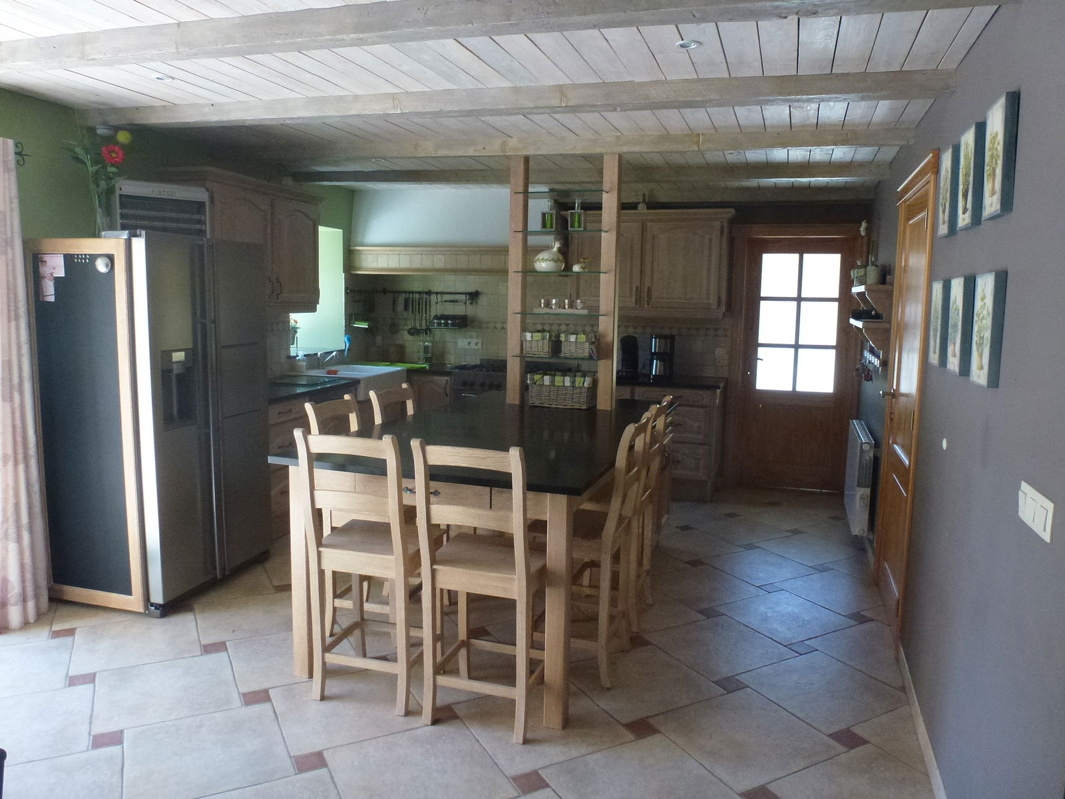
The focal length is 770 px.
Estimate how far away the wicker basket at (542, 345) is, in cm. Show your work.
Endpoints: (521, 342), (558, 342)
Real span ≈ 21.2 cm
Apparent span = 558 − 521 = 37 px
Depth = focal length × real span / apparent span = 770 × 21.2 / 37 = 441.2 cm
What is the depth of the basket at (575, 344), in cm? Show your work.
Endpoints: (560, 344), (595, 344)
Real span ≈ 19.9 cm
Apparent span = 595 − 560 = 35 px
Depth = focal length × real span / apparent span = 770 × 19.9 / 35 = 437.8 cm
